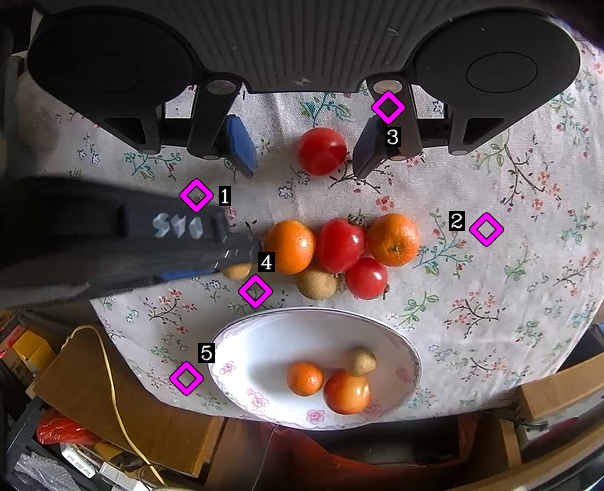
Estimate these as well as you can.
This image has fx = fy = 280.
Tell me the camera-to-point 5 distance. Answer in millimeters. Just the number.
289
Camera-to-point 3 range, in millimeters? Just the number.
70
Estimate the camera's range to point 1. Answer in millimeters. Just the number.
189
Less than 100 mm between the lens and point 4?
No
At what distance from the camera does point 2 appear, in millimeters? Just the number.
171
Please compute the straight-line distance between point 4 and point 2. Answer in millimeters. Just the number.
182
